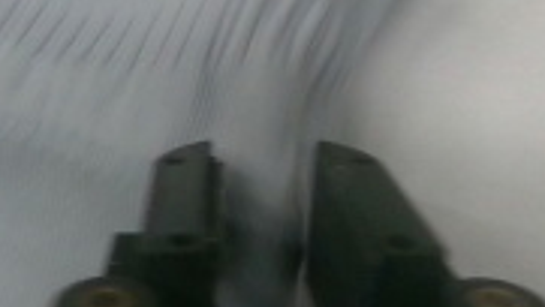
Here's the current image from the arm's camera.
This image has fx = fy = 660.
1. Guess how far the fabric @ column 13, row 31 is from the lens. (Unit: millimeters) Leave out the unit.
129
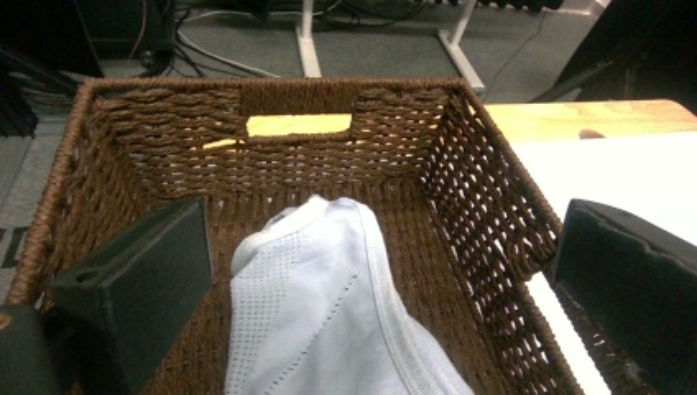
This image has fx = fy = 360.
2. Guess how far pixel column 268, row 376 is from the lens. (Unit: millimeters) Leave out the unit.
194
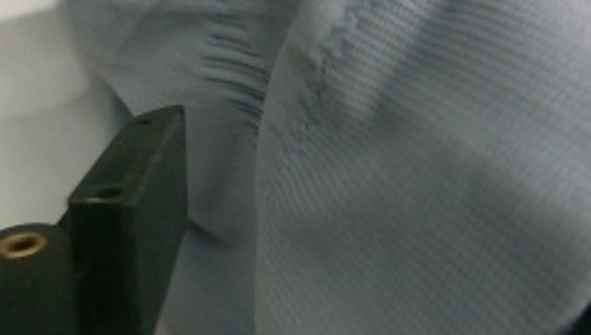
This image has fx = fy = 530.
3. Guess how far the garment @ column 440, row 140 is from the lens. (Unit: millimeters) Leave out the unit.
84
